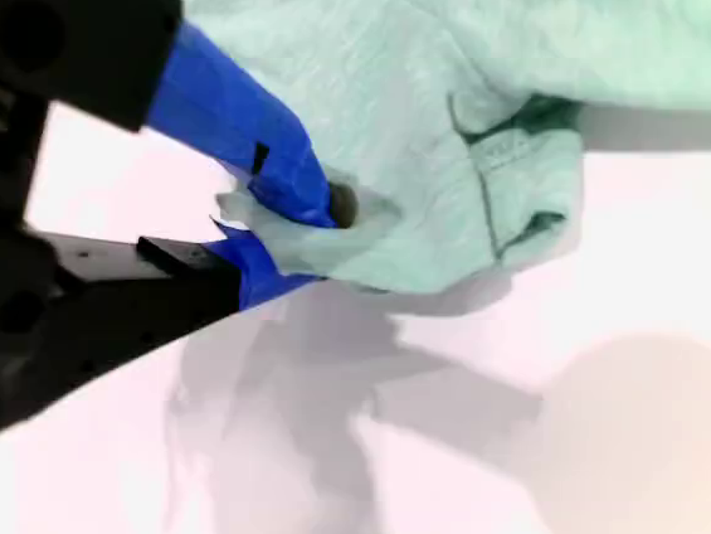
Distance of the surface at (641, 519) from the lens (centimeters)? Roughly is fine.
Estimated at 8 cm.

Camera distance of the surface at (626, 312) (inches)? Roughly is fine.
Depth: 3 in.

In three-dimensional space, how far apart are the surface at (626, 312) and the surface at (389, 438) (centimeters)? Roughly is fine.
5 cm

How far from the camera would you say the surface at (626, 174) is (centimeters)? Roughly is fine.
About 8 cm.

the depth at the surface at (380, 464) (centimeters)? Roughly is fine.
Depth: 10 cm.

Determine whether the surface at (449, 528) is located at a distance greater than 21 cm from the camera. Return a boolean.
false

